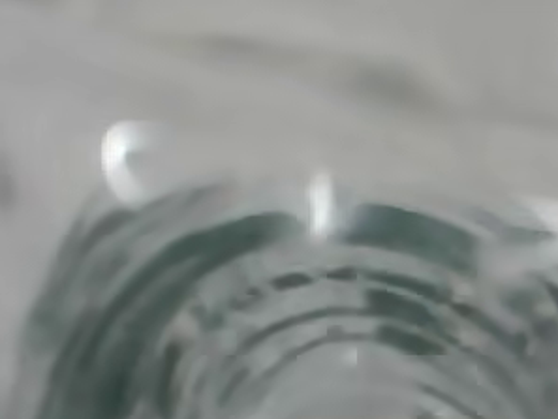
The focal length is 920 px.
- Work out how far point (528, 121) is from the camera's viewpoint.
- 13.8 in
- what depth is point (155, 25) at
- 13.7 in
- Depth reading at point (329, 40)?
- 13.7 in
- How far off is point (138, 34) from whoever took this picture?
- 13.6 in
